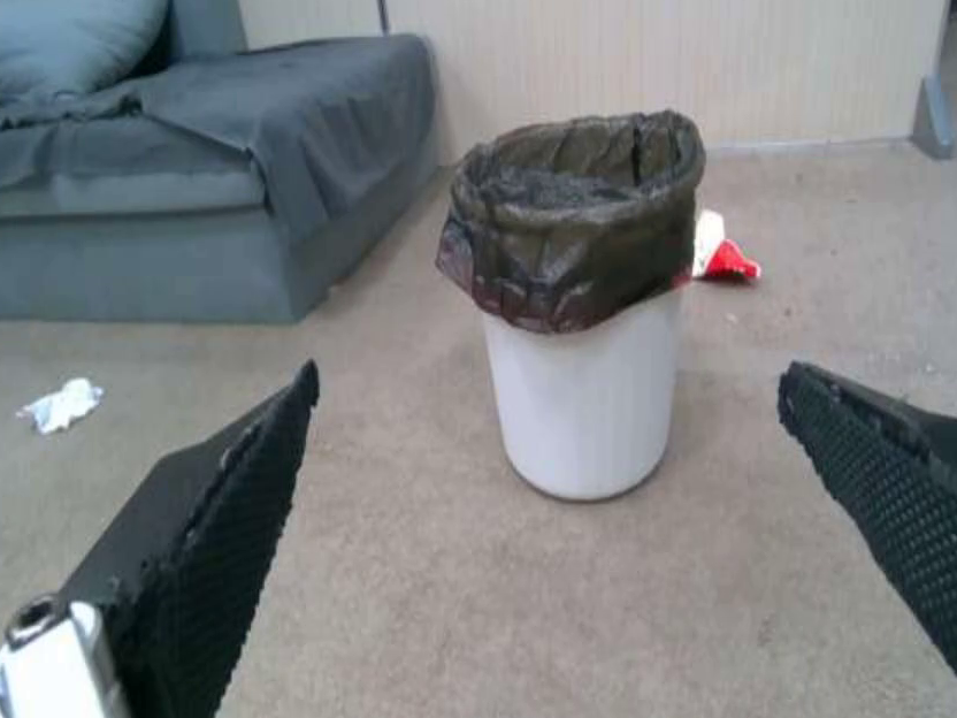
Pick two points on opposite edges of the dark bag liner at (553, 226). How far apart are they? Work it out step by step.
True size ≈ 24.1 cm
Endpoints: (442, 235), (693, 216)
Size in pixels = √((693 − 442)² + (235 − 216)²) = 252 px
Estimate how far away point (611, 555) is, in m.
0.527
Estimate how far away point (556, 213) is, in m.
0.466
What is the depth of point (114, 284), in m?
1.084
